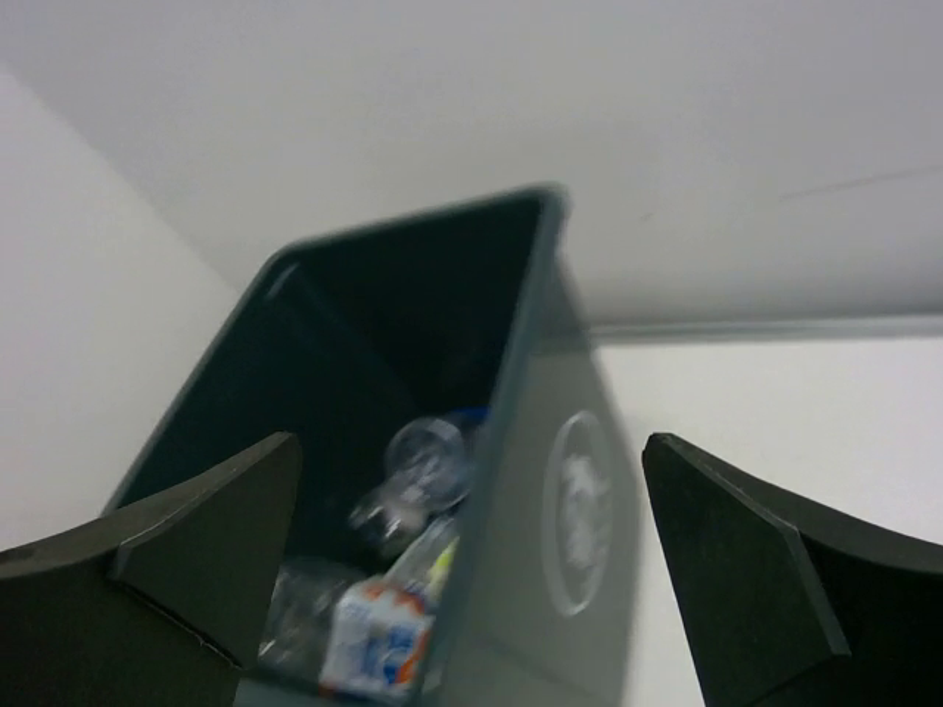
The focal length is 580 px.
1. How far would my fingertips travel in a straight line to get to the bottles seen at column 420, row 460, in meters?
0.269 m
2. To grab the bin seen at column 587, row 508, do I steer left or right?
right
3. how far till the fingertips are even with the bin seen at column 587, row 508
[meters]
0.099 m
